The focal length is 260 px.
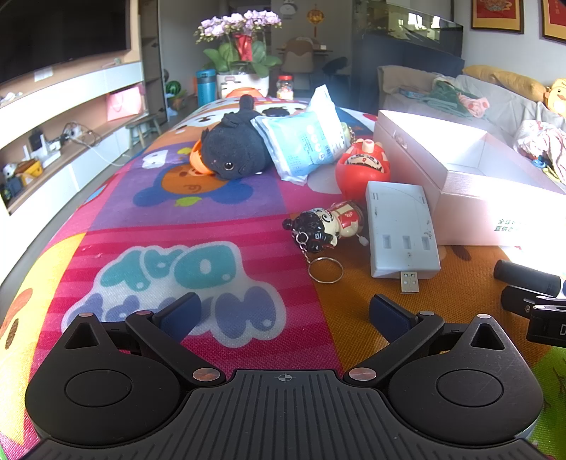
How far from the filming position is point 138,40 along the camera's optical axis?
1.635 metres

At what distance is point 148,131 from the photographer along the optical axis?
200.5 centimetres

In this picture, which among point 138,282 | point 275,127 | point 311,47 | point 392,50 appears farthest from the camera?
point 311,47

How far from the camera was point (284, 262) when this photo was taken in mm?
186

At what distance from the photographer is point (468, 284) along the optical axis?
0.163 meters

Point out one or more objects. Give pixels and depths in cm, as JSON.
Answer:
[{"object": "USB hub", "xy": [401, 232], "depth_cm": 17.2}]

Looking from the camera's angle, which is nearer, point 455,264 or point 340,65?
point 455,264

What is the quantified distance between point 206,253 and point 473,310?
7.88 inches

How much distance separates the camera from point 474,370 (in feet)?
0.165

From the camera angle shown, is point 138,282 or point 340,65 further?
point 340,65

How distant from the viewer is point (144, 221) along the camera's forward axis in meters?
0.218

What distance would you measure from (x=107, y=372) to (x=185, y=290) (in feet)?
0.369

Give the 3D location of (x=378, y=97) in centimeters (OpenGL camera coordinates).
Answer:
(77.4, 110.9, -184.5)

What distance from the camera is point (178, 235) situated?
0.207 m

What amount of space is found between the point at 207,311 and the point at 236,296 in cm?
2.1

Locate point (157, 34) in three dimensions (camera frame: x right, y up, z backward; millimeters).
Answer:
(-1294, 2052, -1911)

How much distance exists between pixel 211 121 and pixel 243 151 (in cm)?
22.1

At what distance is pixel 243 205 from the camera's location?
0.245 meters
